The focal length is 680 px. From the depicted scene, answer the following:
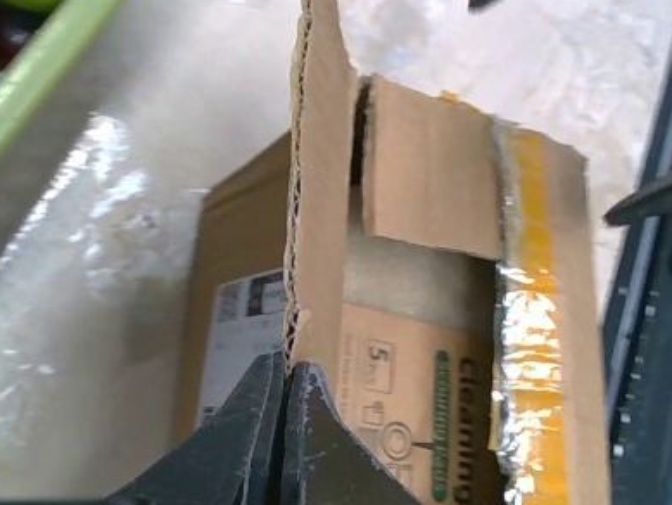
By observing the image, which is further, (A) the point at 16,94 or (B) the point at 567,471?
(B) the point at 567,471

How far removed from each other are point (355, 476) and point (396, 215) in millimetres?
138

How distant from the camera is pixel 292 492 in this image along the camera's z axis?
0.078 m

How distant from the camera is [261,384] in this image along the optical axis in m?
0.122

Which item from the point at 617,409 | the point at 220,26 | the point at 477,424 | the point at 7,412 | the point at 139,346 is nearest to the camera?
the point at 477,424

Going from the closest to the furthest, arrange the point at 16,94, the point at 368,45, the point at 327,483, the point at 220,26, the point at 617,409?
the point at 327,483
the point at 16,94
the point at 220,26
the point at 368,45
the point at 617,409

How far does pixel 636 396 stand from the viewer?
0.472 m

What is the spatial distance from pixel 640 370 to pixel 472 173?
320 millimetres

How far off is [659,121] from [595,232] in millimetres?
157

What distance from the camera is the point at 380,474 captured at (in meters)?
0.085

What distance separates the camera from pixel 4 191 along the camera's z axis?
0.284m

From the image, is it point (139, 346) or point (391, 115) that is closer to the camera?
point (391, 115)

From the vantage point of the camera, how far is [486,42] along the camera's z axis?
48.0 cm

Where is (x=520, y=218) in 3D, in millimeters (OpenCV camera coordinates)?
(65, -12, 236)

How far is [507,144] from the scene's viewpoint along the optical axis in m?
0.245

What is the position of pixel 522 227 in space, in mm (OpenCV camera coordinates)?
(65, -9, 236)

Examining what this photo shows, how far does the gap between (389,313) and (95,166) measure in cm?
16.2

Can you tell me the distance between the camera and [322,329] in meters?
0.157

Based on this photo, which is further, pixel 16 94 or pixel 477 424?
pixel 477 424

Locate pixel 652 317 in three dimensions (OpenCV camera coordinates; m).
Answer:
(0.236, 0.048, 0.503)

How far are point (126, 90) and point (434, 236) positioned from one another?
18.5 cm

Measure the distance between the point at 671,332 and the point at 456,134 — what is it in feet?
1.182

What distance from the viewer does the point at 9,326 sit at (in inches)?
10.74
